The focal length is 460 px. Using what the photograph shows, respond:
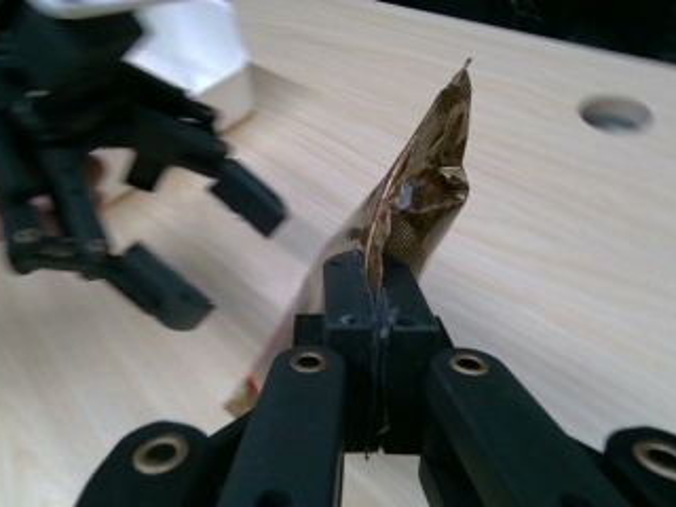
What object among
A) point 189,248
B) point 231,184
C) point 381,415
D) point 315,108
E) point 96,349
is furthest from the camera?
point 315,108

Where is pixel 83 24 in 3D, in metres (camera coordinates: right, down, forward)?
(-0.100, -0.090, 0.174)

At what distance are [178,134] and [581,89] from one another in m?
0.32

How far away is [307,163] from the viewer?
1.202 ft

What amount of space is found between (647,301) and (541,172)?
11.0 cm

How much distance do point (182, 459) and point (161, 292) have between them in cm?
12.8

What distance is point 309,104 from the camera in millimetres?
422

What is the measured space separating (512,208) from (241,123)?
0.824 feet

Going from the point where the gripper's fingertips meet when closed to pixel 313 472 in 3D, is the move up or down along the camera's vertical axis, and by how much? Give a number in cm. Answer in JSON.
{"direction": "down", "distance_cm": 1.8}

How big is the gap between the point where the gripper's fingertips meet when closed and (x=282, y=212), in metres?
0.13

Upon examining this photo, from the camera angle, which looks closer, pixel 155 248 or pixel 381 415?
pixel 381 415

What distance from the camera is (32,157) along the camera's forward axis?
181mm

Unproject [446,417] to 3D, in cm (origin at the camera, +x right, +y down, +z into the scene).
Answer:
(1.5, 2.3, 6.4)

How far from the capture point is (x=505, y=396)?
63 millimetres

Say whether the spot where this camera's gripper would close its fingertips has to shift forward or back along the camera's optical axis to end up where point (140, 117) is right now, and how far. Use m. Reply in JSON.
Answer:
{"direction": "forward", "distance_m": 0.099}

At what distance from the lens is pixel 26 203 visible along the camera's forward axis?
166mm

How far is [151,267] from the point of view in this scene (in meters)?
0.17

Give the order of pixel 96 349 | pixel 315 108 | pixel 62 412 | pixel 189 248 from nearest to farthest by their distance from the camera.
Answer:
pixel 62 412
pixel 96 349
pixel 189 248
pixel 315 108

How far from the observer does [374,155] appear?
35.8 cm

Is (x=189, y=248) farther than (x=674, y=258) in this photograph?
Yes

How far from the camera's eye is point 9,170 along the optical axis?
16.6 centimetres

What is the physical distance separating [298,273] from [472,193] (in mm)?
130

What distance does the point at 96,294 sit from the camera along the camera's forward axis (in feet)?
1.03

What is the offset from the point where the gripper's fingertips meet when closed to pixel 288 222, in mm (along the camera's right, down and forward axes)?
(-39, -28, 213)

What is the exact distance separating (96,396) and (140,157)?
0.14 metres

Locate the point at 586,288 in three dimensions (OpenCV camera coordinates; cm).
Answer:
(13.5, 1.9, 25.7)
